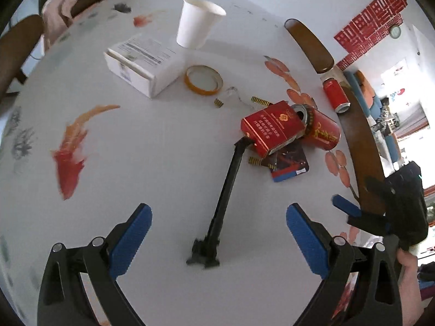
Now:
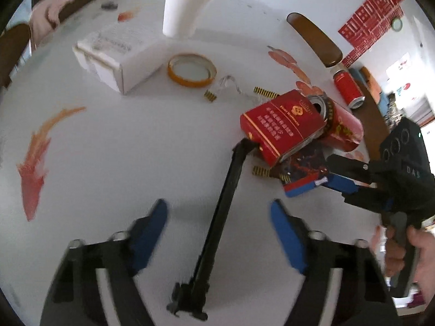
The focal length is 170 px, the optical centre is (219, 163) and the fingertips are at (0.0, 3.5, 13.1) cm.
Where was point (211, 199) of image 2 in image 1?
[219, 180]
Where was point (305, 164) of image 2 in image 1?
[288, 158]
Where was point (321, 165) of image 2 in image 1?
[301, 159]
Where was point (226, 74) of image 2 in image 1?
[230, 86]
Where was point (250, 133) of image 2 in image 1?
[248, 133]
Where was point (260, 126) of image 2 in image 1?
[255, 128]
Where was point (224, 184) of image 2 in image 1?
[228, 170]
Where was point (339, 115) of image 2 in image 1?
[318, 121]
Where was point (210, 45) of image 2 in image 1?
[217, 56]
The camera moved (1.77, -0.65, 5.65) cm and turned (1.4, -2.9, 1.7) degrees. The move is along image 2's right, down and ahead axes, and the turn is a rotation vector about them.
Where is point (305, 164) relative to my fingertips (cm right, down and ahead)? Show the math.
Match in image 1: (288, 158)
Lens distortion: small
Corrected for the turn = (288, 158) rotated by (-1.4, 2.9, -1.7) degrees = (298, 160)
Shift in x = 298 - 305 = -7 px, too small to triangulate
Depth ~ 16.1 cm
Right of the camera ~ 9.0 cm
Down from the camera ~ 0.2 cm
From the fingertips = (right, down, depth) - fingertips = (9.0, 0.2, 16.1) - (0.0, 3.5, 13.1) = (9.0, -3.3, 3.0) cm
Between the fingers? no
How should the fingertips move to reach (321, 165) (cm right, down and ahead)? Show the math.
Match in image 1: (301, 159)
Lens distortion: too large to triangulate
Depth ~ 16.1 cm
Right of the camera ~ 11.1 cm
Down from the camera ~ 0.3 cm
From the fingertips = (right, down, depth) - fingertips = (11.1, 0.3, 16.1) - (0.0, 3.5, 13.1) = (11.1, -3.2, 3.0) cm
Between the fingers? no
